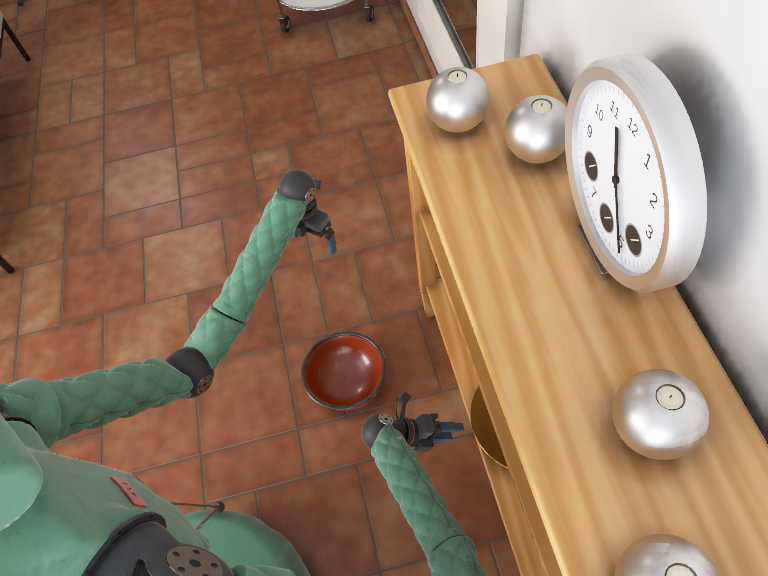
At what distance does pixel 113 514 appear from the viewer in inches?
34.56

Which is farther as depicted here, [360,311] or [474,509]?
[360,311]

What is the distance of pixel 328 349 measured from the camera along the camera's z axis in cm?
203.6

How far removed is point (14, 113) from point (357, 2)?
162.6 cm

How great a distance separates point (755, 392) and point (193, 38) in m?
2.86

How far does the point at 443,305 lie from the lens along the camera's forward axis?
1.92 metres

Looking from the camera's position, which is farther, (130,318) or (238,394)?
(130,318)

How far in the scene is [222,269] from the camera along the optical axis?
2.32 metres

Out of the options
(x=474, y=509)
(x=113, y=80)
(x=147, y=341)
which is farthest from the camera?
(x=113, y=80)

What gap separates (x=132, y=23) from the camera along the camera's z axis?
125.20 inches

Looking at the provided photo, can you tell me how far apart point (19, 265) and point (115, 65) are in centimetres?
111.6

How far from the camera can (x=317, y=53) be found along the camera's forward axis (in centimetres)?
291.2

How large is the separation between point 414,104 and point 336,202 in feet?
3.50

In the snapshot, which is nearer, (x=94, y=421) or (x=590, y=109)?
(x=590, y=109)

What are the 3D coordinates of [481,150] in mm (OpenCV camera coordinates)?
(194, -274, 1304)

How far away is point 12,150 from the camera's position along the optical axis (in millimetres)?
2772

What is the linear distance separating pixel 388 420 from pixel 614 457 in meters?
0.65

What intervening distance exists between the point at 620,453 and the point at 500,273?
1.167 feet

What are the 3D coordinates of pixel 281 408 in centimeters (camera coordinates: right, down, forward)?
(-31.4, 36.9, 200.7)

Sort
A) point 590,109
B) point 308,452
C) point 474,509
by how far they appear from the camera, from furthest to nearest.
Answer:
point 308,452 > point 474,509 > point 590,109

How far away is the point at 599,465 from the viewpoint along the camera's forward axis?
0.95 m

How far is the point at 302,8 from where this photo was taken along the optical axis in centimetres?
283.6

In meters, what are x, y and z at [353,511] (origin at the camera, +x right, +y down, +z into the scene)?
(-0.085, 0.620, 1.818)
